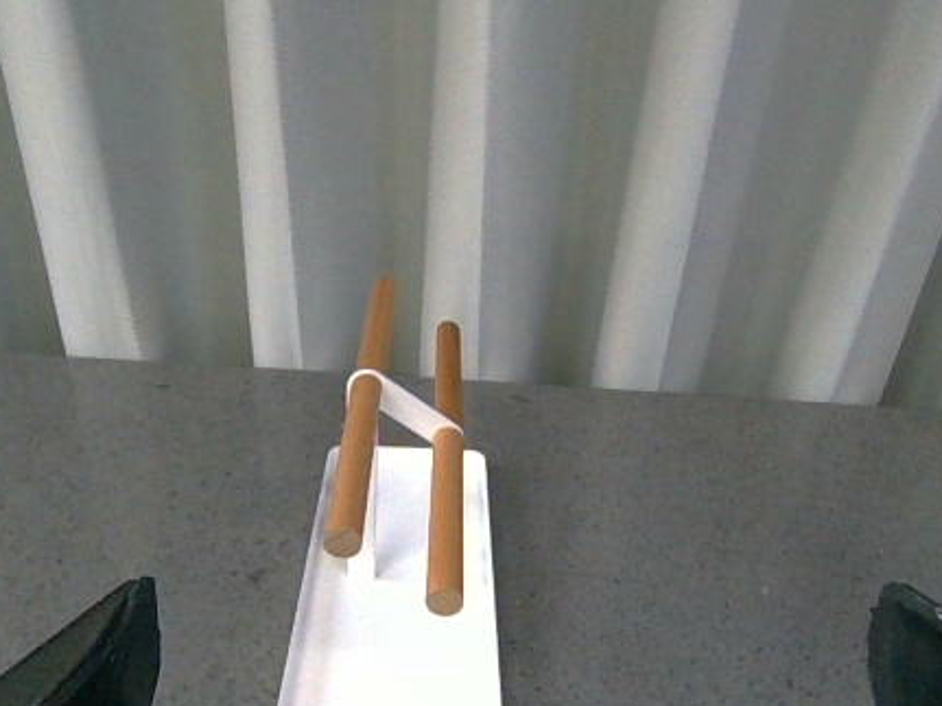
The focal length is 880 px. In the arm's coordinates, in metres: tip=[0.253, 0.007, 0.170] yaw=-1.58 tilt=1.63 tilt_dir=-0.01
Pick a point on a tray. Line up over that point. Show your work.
Tray: pixel (383, 685)
Where the gripper would land: below the picture
Offset right in the picture ≈ -0.024 m
Offset up in the picture ≈ 0.249 m
Picture right, in the arm's axes = (cos(yaw), sin(yaw)) = (cos(-1.58), sin(-1.58)) = (-0.009, -1.000)
Picture up, in the arm's axes = (-sin(yaw), cos(yaw)) = (1.000, -0.009)
Move = offset right × picture right + offset up × picture up = -0.024 × (-0.009, -1.000) + 0.249 × (1.000, -0.009) = (0.249, 0.022) m
Target = tip + move = (0.253, 0.007) + (0.249, 0.022) = (0.502, 0.029) m
Length of the move = √(0.249² + 0.022²) = 0.250 m
Lined up before moving (within 0.02 m)? 0.250 ≥ 0.02, so no
